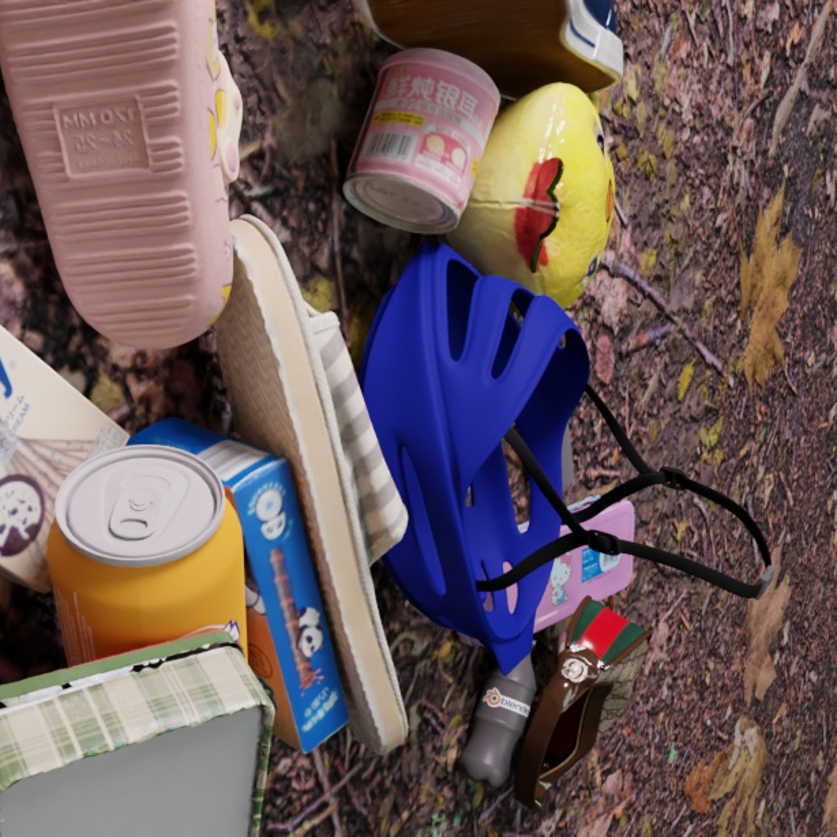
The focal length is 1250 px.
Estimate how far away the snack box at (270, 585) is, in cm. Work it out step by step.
Edges: (168, 417), (332, 736)
True size across the line of sight ≈ 17.0 cm
Size in the image = sqrt((332 - 168)^2 + (736 - 417)^2) = 359 px
Distance = focal length * true size / size in the image = 1250 * 17.0 / 359 = 59.2 cm
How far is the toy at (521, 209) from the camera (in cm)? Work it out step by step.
Edges: (585, 93), (508, 279)
True size across the line of sight ≈ 12.1 cm
Size in the image = sqrt((585 - 508)^2 + (279 - 93)^2) = 201 px
Distance = focal length * true size / size in the image = 1250 * 12.1 / 201 = 75.2 cm
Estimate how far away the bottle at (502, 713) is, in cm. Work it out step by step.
Edges: (525, 655), (483, 783)
True size across the line of sight ≈ 9.6 cm
Size in the image = sqrt((525 - 483)^2 + (783 - 655)^2) = 135 px
Distance = focal length * true size / size in the image = 1250 * 9.6 / 135 = 88.9 cm
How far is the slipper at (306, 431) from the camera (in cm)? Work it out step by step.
Edges: (232, 223), (405, 727)
True size across the line of sight ≈ 25.3 cm
Size in the image = sqrt((405 - 232)^2 + (727 - 223)^2) = 533 px
Distance = focal length * true size / size in the image = 1250 * 25.3 / 533 = 59.3 cm
